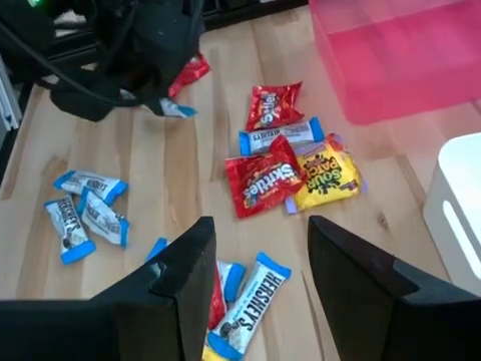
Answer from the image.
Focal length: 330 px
Prompt: Which half of the picture (right or left) would you mask so that the part of the white bin at (x=471, y=173) disappears?
Response: right

Prompt: To spot the white bin at (x=471, y=173) near the beginning of an edge-to-edge sweep of the photo, should the sweep begin at the right or left edge?
Response: right

Prompt: Would pulling the yellow Sour Patch packet at (x=335, y=182) to the left bring it closer to the centre of the photo?
Response: yes

Prompt: Would a leftward sideways sweep of the gripper, in the camera's view, be the direction that could clip the yellow Sour Patch packet at (x=335, y=182)?
Response: no

